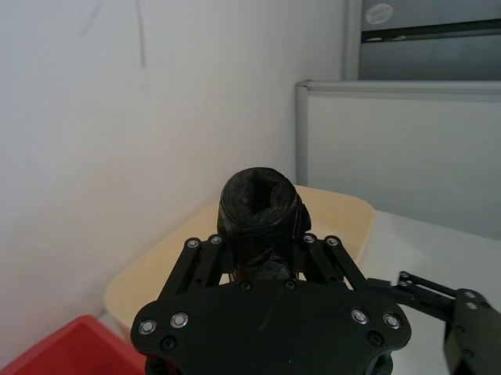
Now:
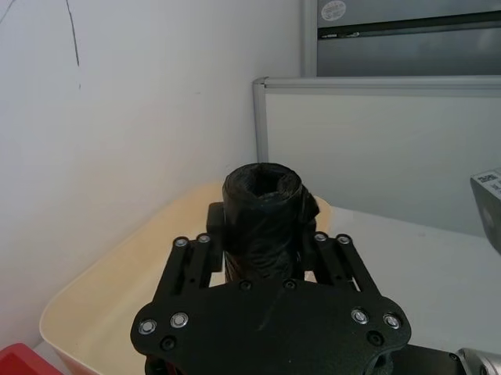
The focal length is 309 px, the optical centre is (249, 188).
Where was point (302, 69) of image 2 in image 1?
[343, 71]
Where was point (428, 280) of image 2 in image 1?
[473, 287]
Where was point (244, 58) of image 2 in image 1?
[288, 62]
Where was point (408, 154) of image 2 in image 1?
[453, 159]
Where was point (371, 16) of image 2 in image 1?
[418, 18]
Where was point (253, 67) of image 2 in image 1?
[296, 70]
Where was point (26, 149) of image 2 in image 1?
[95, 144]
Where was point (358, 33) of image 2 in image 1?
[402, 37]
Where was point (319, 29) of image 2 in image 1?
[363, 32]
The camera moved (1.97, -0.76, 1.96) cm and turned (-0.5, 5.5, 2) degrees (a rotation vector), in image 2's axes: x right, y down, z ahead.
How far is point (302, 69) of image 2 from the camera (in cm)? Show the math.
Same point in image 1: (343, 71)
Lens distortion: small
With the camera's turn undone = (343, 71) rotated by (0.5, -5.5, -2) degrees = (308, 68)
Disparity in x = 308 − 302 = 6 px, too small to triangulate
Depth ≈ 78.3 cm
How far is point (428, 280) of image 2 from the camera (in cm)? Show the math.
Same point in image 1: (473, 287)
Lens distortion: small
With the camera's turn undone = (473, 287) rotated by (0.5, -5.5, -2) degrees = (433, 271)
Disparity in y = 271 − 280 = -9 px, too small to triangulate
Depth ≈ 47.9 cm
